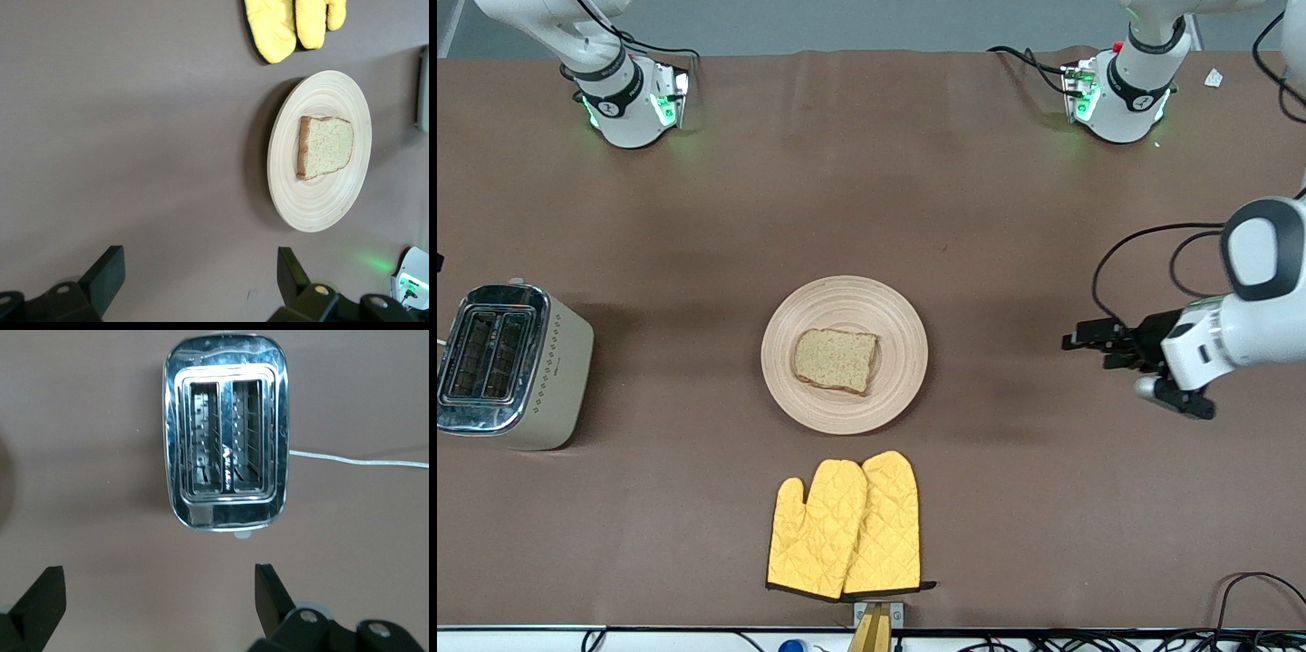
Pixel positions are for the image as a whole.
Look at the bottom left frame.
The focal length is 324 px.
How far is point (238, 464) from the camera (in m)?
0.470
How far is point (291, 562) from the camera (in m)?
0.612
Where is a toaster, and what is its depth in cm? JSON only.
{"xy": [226, 431], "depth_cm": 39.8}
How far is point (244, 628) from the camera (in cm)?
63.7
